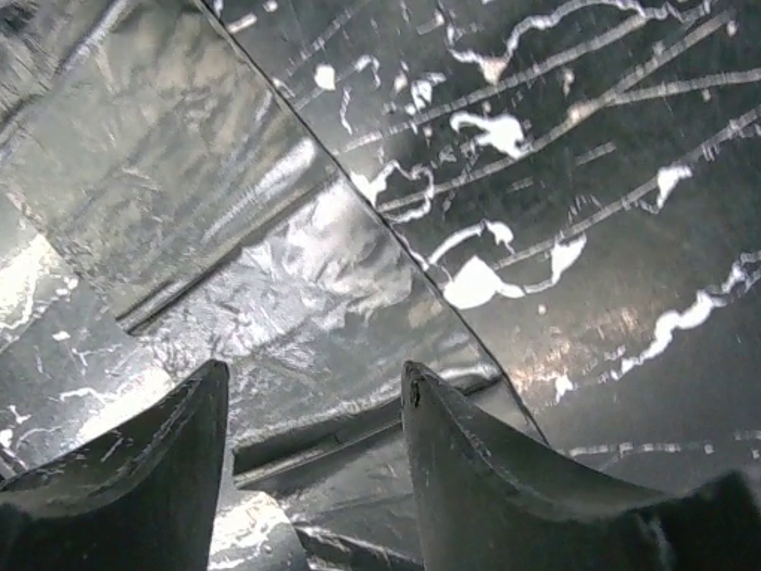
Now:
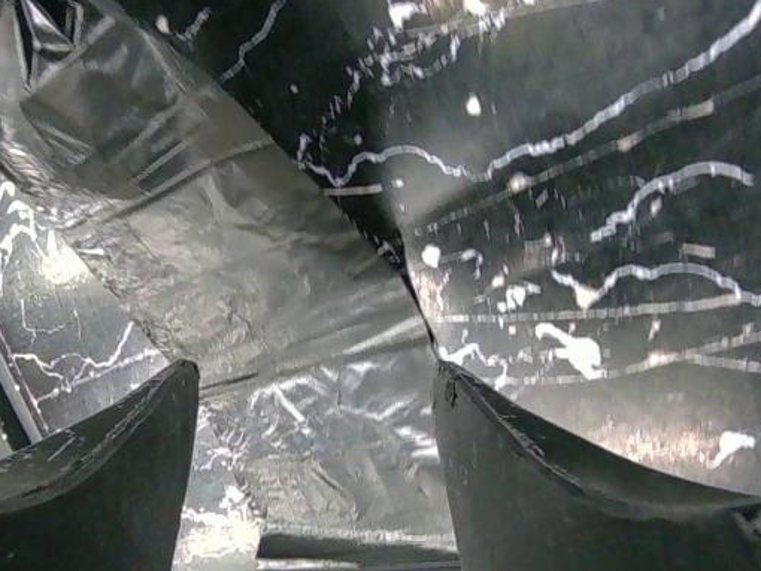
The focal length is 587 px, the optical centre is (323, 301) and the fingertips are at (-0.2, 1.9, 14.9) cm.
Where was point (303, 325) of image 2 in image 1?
[218, 206]
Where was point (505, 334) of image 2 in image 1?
[421, 139]
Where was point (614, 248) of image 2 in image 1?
[507, 3]
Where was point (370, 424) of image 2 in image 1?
[308, 292]
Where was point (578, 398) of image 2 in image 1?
[510, 184]
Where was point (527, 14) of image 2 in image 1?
out of view
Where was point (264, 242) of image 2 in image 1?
[162, 114]
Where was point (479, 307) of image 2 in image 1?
[388, 118]
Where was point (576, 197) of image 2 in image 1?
out of view
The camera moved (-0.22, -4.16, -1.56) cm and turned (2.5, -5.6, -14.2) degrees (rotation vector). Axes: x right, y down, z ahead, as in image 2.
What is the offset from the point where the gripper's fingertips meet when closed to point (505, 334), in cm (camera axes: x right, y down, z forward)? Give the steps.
Same point in image 1: (421, 139)
Lens distortion: small
With the camera's turn undone = (421, 139) rotated by (-2.5, 5.6, 14.2) degrees = (514, 199)
Parallax in y = 199 − 334 = -135 px
Pixels from centre = 199 − 301 = -102 px
Depth = (focal length × move down − pixels from centre × move ahead) ÷ parallax = (587 × (-4.16) − (-102) × (-1.56)) ÷ (-135) = (-2441.92 − 159.12) ÷ (-135) = -2601.04 ÷ (-135) = 19.3 cm
Right of the camera = (x − centre x) × depth ÷ focal length = (505 − 323) × 19.3 ÷ 587 = 6.0 cm
Down from the camera = (y − centre y) × depth ÷ focal length = (334 − 301) × 19.3 ÷ 587 = 1.1 cm
Offset = (right, down, depth) − fingertips = (6.0, 1.1, 19.3) − (-0.2, 1.9, 14.9) = (6.2, -0.8, 4.4) cm
Would the fingertips close on that exact spot? no
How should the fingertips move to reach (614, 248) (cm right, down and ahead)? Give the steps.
Same point in image 1: (507, 3)
Lens distortion: small
With the camera's turn undone = (507, 3) rotated by (-2.5, 5.6, 14.2) degrees = (634, 85)
Parallax in y = 85 − 248 = -163 px
Pixels from centre = 85 − 301 = -216 px
Depth = (focal length × move down − pixels from centre × move ahead) ÷ parallax = (587 × (-4.16) − (-216) × (-1.56)) ÷ (-163) = (-2441.92 − 336.96) ÷ (-163) = -2778.88 ÷ (-163) = 17.0 cm
Right of the camera = (x − centre x) × depth ÷ focal length = (614 − 323) × 17.0 ÷ 587 = 8.4 cm
Down from the camera = (y − centre y) × depth ÷ focal length = (248 − 301) × 17.0 ÷ 587 = -1.5 cm
Offset = (right, down, depth) − fingertips = (8.4, -1.5, 17.0) − (-0.2, 1.9, 14.9) = (8.6, -3.4, 2.1) cm
Would the fingertips close on that exact spot? no
